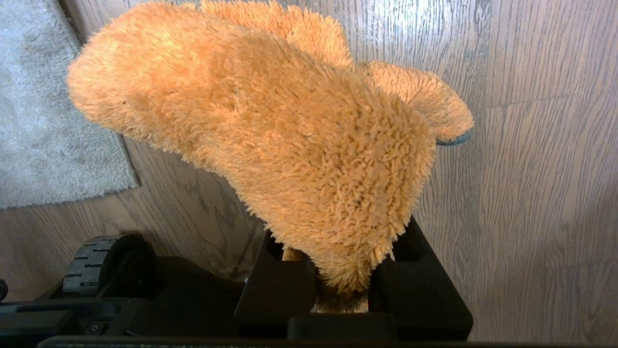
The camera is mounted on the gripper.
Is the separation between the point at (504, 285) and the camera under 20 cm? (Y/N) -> N
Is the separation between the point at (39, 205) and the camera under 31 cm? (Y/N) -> N
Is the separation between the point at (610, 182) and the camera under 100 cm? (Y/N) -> Y
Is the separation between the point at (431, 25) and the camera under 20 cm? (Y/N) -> N
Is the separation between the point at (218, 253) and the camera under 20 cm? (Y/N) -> N
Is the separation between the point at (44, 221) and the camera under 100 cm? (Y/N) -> Y
